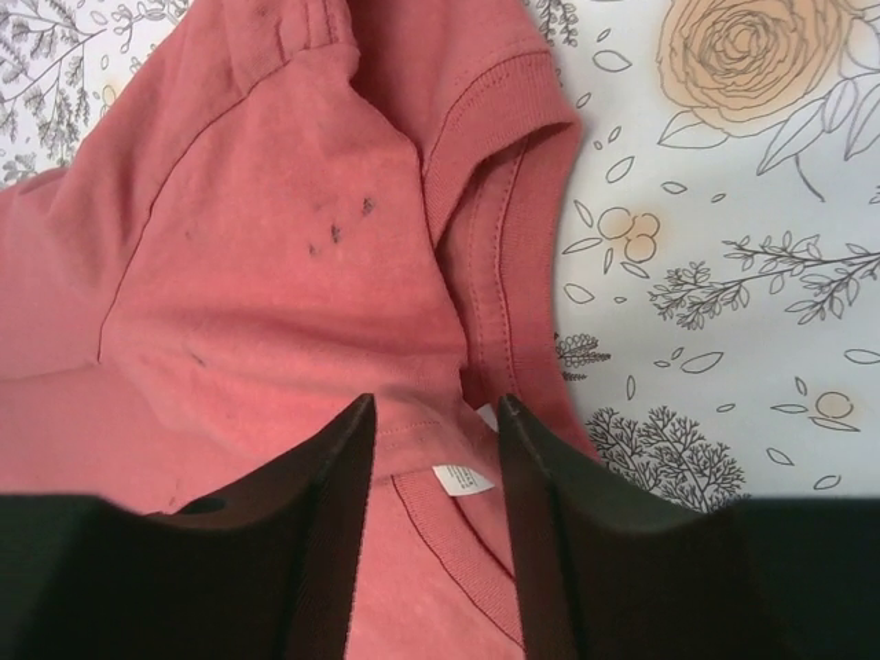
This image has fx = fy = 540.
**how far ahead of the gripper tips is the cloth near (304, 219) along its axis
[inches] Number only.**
2.8

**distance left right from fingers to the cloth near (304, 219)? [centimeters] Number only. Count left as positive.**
4.7

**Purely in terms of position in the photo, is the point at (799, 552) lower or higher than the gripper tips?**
lower

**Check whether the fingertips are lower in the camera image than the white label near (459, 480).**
no

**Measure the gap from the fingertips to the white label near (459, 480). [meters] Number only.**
0.050

